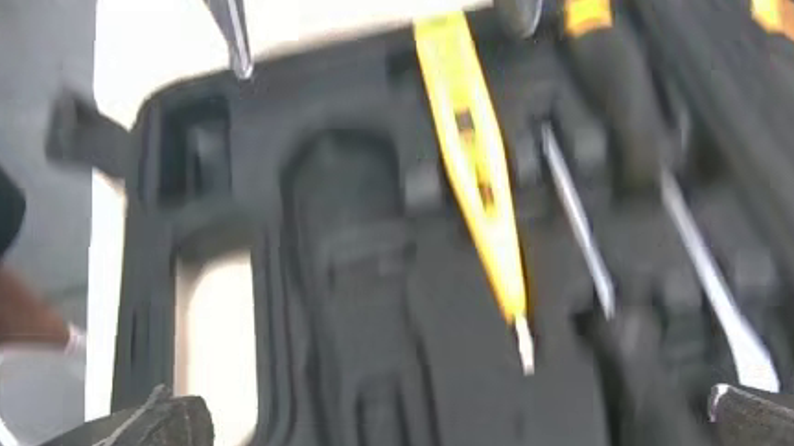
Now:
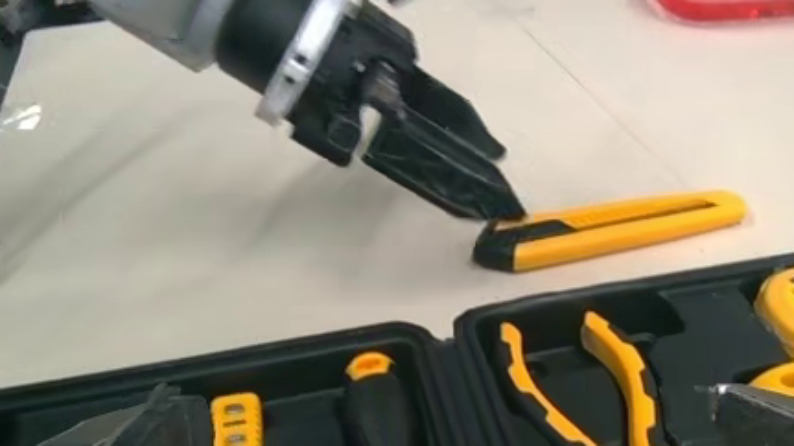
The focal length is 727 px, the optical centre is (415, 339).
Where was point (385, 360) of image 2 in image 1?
[606, 1]
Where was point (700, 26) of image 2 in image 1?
out of view
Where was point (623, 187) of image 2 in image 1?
out of view
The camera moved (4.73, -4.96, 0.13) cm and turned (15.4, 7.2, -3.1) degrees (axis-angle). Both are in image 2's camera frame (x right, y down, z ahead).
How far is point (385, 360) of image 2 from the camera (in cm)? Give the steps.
In image 1: (606, 1)
Lens distortion: small
Corrected for the turn = (606, 1) rotated by (-15.4, -7.2, 3.1) degrees = (511, 229)
Shift in y = 229 - 360 = -131 px
Pixels from centre = 229 - 339 = -110 px
Depth = (focal length * move down - pixels from centre * move ahead) / shift = (727 * (-4.96) - (-110) * 0.13) / (-131) = (-3605.92 - (-14.3)) / (-131) = -3591.62 / (-131) = 27.4 cm
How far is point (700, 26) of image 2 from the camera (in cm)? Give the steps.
In image 1: out of view, so can't triangulate
Depth ≈ 57.7 cm
